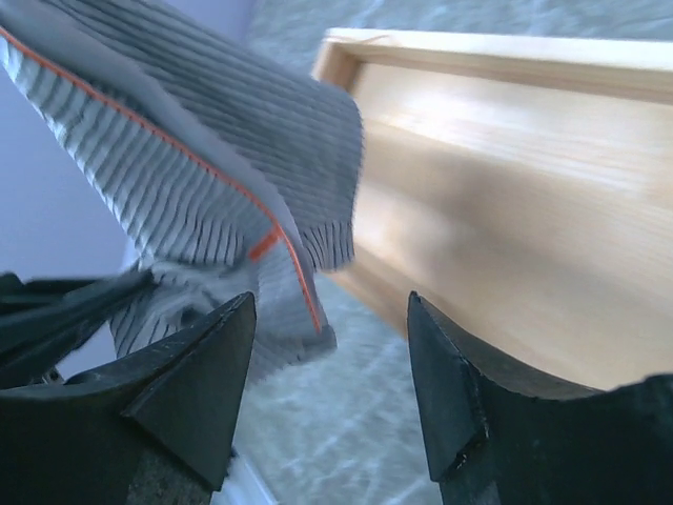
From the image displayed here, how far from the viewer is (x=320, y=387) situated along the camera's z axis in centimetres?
45.7

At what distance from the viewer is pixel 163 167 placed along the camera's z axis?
227 mm

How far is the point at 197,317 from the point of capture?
0.793 ft

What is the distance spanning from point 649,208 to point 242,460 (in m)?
0.519

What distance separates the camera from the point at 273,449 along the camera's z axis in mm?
500

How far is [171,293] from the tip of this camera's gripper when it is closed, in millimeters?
130

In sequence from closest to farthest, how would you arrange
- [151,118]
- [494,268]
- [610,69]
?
[151,118]
[610,69]
[494,268]

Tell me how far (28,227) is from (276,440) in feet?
1.716

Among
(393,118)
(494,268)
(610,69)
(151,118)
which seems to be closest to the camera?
(151,118)

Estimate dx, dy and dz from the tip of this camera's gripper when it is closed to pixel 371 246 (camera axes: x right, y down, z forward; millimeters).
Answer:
(33, -22, 278)

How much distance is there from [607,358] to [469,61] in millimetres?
244

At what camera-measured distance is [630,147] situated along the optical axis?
26.8 centimetres

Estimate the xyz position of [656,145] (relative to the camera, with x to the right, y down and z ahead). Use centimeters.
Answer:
(19.7, -6.6, 25.8)

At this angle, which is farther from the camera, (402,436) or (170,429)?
(402,436)

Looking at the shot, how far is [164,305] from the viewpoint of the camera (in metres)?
0.235

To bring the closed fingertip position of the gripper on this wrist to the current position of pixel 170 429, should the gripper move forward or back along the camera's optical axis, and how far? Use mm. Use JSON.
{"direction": "back", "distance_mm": 70}

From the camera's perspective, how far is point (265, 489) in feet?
1.614

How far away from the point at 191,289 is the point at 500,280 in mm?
224

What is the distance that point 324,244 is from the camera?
11.09 inches

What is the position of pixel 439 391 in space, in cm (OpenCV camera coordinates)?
(2.2, 3.3, 9.7)

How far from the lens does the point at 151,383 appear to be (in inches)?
2.87

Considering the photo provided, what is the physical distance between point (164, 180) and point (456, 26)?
319mm

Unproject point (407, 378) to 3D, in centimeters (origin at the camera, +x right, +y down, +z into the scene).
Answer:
(5.7, 11.6, 37.5)

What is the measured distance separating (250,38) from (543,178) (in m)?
0.613

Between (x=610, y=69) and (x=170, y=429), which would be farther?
(x=610, y=69)

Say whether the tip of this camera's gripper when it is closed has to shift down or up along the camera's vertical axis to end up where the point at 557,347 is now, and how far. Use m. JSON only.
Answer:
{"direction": "down", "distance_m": 0.048}

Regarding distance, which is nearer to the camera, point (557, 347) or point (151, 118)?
point (151, 118)
